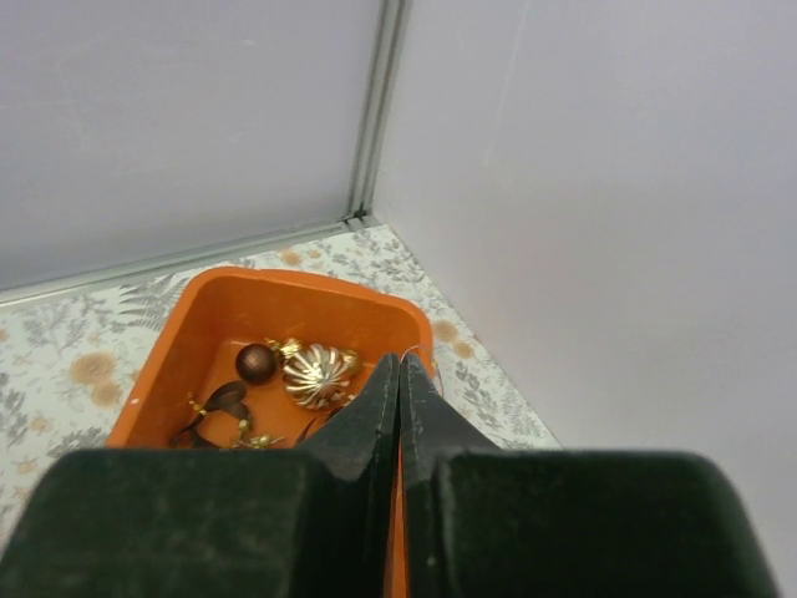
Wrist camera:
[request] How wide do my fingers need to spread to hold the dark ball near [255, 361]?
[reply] 1.8 in
